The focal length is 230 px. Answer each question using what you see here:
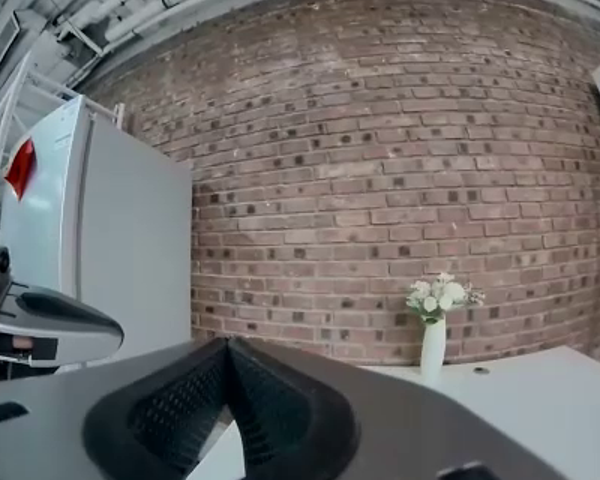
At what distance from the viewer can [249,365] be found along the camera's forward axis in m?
0.09

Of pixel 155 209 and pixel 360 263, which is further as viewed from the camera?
pixel 360 263

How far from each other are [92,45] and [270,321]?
1.54 meters

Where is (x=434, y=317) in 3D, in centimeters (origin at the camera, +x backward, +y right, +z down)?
(-50.5, 31.4, 17.1)

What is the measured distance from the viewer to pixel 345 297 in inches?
24.28

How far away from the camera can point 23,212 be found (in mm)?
226

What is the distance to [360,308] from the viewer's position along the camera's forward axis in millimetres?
610

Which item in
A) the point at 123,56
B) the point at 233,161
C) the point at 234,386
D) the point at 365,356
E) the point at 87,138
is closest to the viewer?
the point at 234,386

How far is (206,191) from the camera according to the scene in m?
0.68

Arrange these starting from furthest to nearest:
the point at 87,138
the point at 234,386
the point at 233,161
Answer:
the point at 233,161 > the point at 87,138 > the point at 234,386

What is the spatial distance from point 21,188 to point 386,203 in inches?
33.55

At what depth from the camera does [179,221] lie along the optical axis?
1.875ft

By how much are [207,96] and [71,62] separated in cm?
100.3

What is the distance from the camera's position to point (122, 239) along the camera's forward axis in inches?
14.03

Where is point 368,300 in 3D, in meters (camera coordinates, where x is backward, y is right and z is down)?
(-0.609, 0.183, 0.158)

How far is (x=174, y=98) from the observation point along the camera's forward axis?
0.72 m

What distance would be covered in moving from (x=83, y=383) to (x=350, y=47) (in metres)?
0.94

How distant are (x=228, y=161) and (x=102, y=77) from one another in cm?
112.9

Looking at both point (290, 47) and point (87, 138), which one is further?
point (290, 47)

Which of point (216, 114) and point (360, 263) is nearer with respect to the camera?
point (360, 263)

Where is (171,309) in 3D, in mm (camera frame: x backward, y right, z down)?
(-528, -336, 194)

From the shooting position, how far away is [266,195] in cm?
65.5

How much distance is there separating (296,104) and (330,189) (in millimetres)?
292
